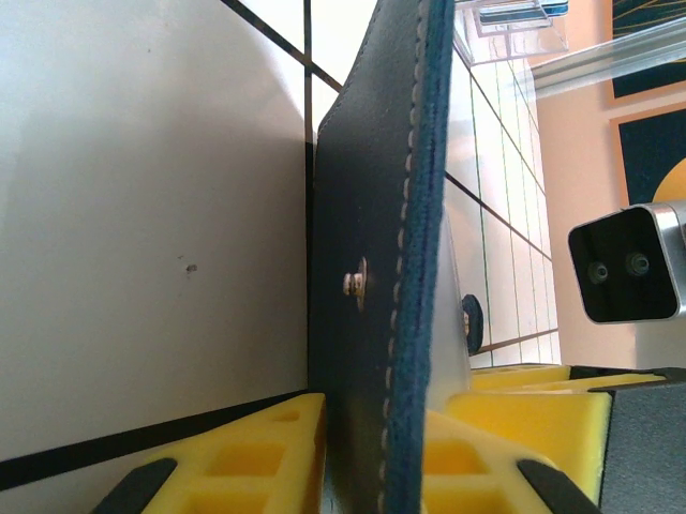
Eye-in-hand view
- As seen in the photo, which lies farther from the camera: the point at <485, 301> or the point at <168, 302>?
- In terms of distance to the camera, between the point at <485, 301> and the point at <168, 302> the larger belongs to the point at <485, 301>.
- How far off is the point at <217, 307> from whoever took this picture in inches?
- The point at <217, 307> has a depth from the camera of 3.6 in.
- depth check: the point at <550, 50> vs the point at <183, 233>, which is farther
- In terms of distance to the camera, between the point at <550, 50> and the point at <183, 233> the larger belongs to the point at <550, 50>.
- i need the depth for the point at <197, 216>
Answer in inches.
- The point at <197, 216> has a depth from the camera of 3.6 in.
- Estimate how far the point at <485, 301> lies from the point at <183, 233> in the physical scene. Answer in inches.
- As the crow flies, the point at <183, 233> to the point at <485, 301> is 9.3 in.
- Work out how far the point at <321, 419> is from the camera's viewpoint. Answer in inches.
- Along the camera's viewing axis, the point at <321, 419> is 3.1 in out.
